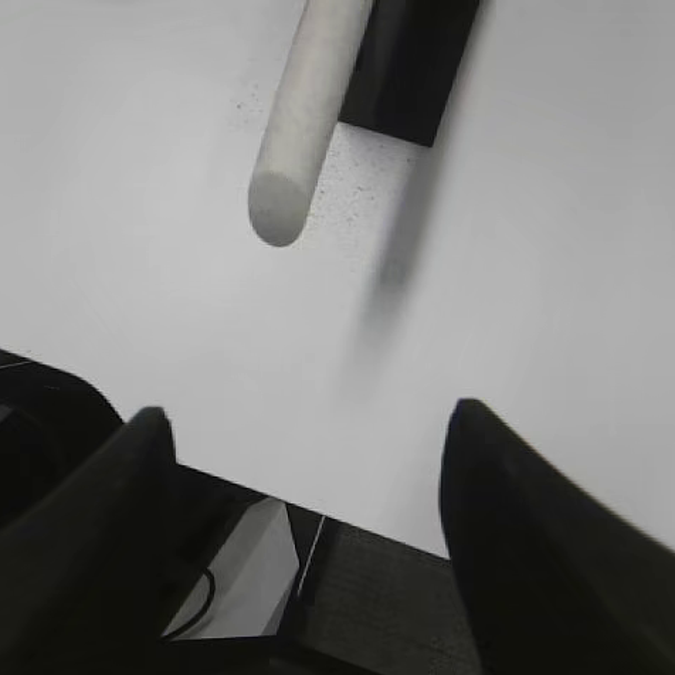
the handle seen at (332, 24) side-to-side offset relative to the gripper (millimetres) = right by 9
end effector to the handle axial (millimetres) = 113
